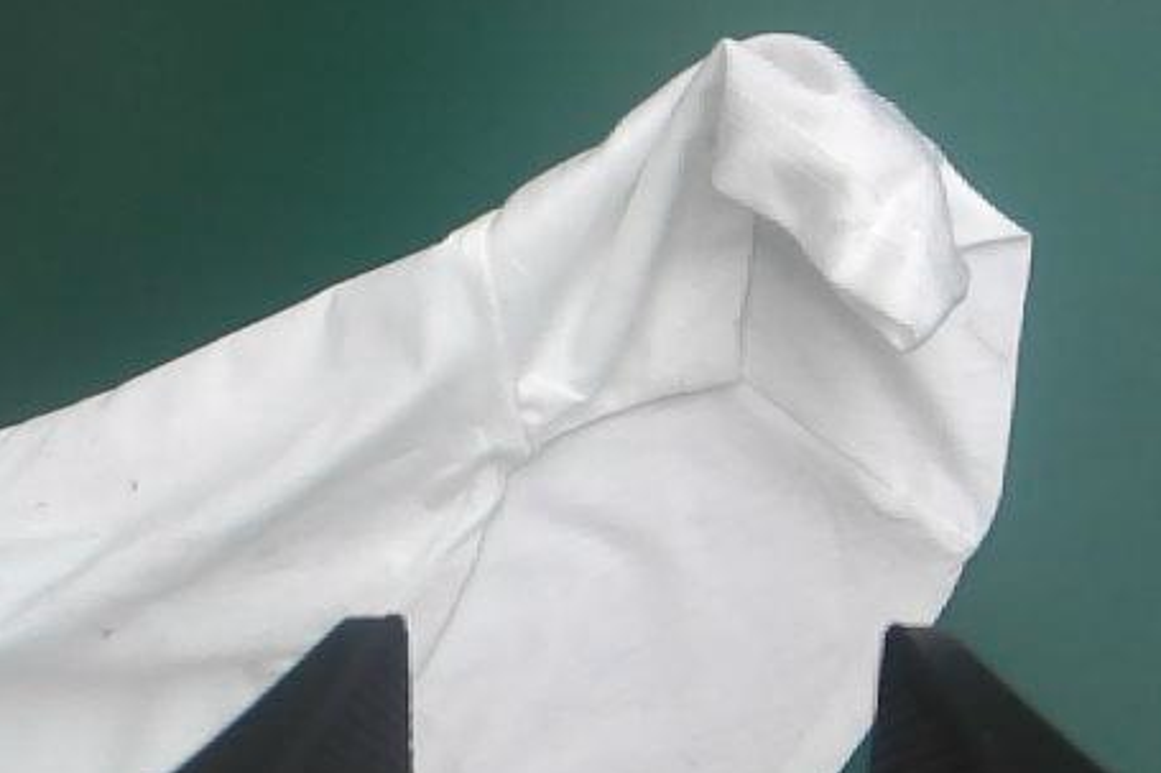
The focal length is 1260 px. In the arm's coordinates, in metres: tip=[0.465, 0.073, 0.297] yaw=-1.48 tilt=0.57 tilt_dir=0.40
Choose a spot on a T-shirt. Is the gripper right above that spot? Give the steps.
T-shirt: pixel (657, 437)
Going straight down, the gripper lands at: (773, 649)
Error right in the picture: about -0.031 m
Error up in the picture: about 0.053 m
Picture right, in the arm's axes = (cos(yaw), sin(yaw)) = (cos(-1.48), sin(-1.48)) = (0.091, -0.996)
Picture up, in the arm's axes = (-sin(yaw), cos(yaw)) = (0.996, 0.091)
Move = error right * picture right + error up * picture up = -0.031 * (0.091, -0.996) + 0.053 * (0.996, 0.091) = (0.050, 0.036) m
Target = tip + move = (0.465, 0.073) + (0.050, 0.036) = (0.515, 0.109) m
Length of the move = sqrt(0.050^2 + 0.036^2) = 0.062 m
Lined up (within 0.02 m)? 0.062 >= 0.02, so no
